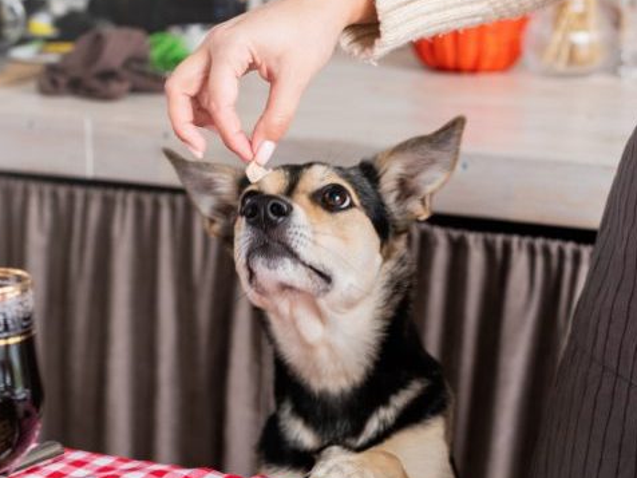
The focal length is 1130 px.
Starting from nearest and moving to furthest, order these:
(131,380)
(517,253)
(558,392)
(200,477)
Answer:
(200,477) < (558,392) < (517,253) < (131,380)

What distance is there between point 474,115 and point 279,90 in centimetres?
90

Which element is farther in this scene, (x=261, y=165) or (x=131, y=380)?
(x=131, y=380)

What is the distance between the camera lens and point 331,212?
1.26m

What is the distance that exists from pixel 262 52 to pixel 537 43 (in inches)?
52.5

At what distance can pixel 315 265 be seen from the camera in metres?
1.22

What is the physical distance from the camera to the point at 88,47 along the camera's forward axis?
219cm

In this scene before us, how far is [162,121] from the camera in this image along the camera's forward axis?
1869 mm

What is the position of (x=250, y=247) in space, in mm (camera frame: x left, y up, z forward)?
(71, -8, 1196)

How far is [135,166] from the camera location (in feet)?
6.17

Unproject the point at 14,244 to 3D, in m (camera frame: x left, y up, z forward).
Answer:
(0.55, -0.01, 2.06)

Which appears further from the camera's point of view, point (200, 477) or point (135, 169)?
point (135, 169)

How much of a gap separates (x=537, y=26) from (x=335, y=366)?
119 cm

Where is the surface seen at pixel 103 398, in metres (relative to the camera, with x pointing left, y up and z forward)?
(0.39, -0.29, 2.07)

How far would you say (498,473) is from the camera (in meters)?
1.82

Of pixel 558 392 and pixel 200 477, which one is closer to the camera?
pixel 200 477

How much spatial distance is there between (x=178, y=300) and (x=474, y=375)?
0.53 m

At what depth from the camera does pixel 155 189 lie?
194 centimetres

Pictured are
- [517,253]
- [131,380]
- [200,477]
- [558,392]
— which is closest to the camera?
[200,477]

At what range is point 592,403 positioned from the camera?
110cm

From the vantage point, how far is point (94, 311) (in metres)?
2.04

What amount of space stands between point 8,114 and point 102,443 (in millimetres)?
619

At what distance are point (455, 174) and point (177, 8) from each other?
3.44 ft
